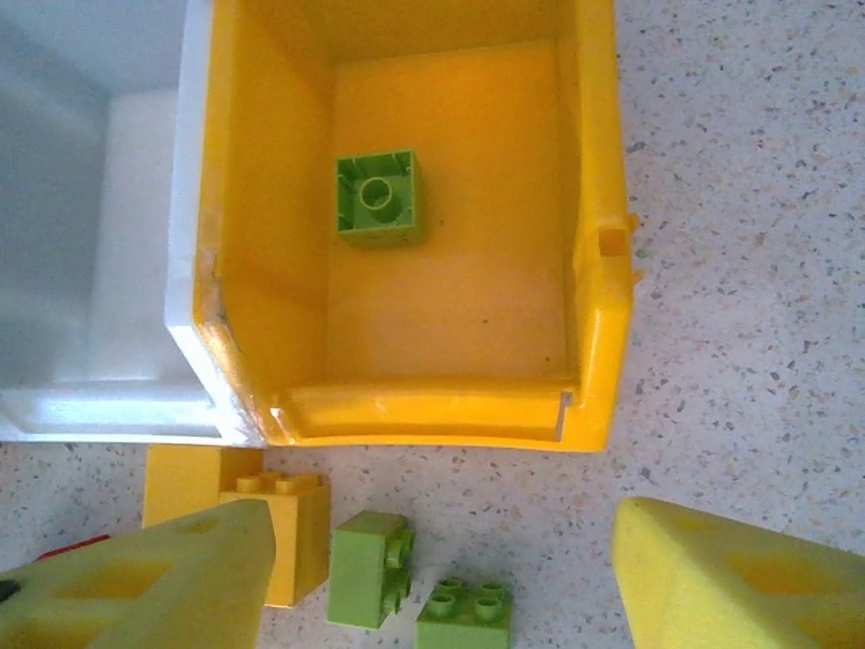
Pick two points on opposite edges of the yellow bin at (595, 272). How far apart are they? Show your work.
Physical span: about 12.9 cm
Opposite edges: (184, 217), (634, 227)
Span in the image = sqrt((634 - 184)^2 + (227 - 217)^2) = 450 px
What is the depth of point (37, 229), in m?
0.23
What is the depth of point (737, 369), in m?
0.20
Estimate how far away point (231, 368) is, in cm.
16.6
